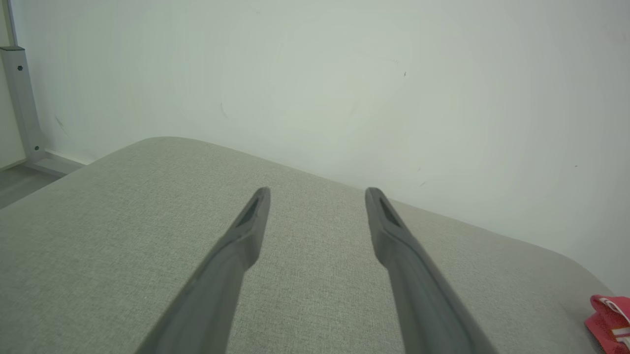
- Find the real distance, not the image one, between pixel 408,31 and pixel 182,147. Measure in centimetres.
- I get 51.9 cm.
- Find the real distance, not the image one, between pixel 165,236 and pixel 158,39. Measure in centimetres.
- I get 52.1 cm.
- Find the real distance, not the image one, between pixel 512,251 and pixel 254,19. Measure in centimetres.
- I get 71.6 cm.
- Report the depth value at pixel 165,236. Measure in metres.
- 0.249 m or so.
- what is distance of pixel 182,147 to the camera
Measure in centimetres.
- Looks like 43.1 cm.
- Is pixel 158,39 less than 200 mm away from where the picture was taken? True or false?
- false
